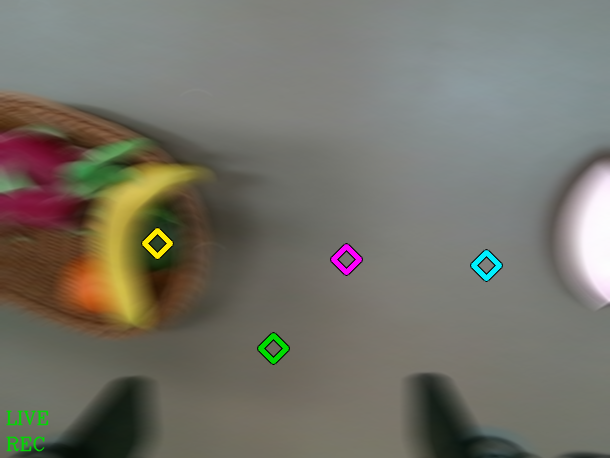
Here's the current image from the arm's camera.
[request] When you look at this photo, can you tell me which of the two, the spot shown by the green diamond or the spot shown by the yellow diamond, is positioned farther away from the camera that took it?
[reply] The spot shown by the green diamond, it's more distant.
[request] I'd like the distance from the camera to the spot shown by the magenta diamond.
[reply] It's about 53.7 centimeters away.
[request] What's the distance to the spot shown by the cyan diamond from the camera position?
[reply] I'd say 51.5 centimeters.
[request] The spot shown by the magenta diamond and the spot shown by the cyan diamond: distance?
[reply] Close to 15.8 centimeters.
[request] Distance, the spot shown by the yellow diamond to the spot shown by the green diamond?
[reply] About 20.3 centimeters, straight-line.
